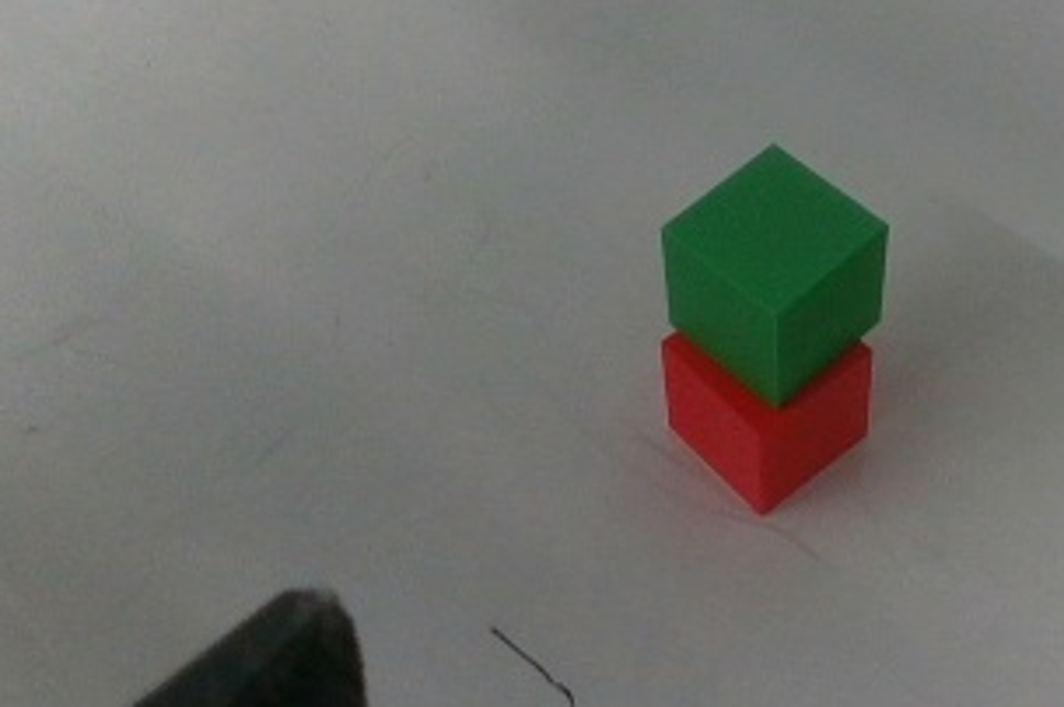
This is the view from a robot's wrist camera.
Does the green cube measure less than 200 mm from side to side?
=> Yes.
